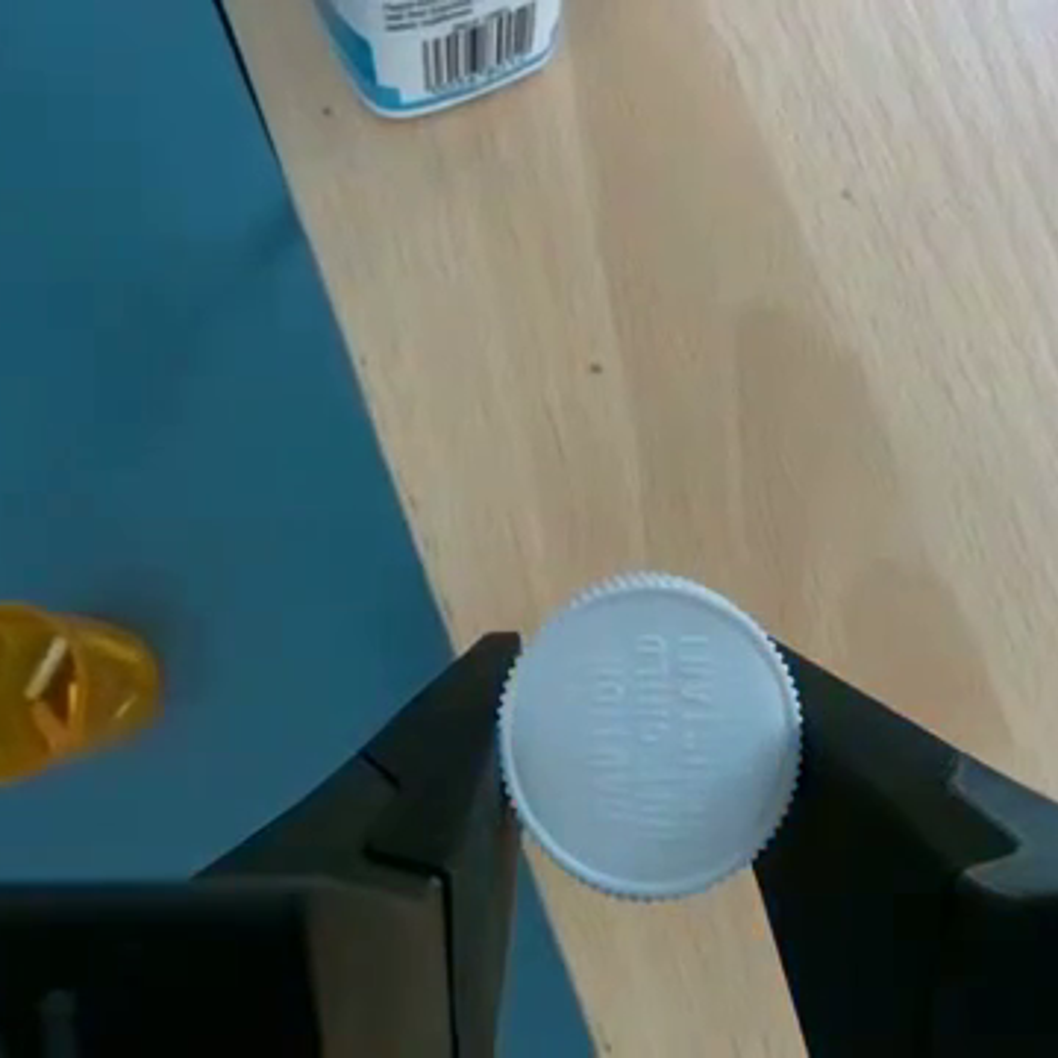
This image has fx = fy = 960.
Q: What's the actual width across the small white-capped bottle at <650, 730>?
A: Maybe 2.5 centimetres.
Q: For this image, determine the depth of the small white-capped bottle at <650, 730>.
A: I'd say 7.5 centimetres.
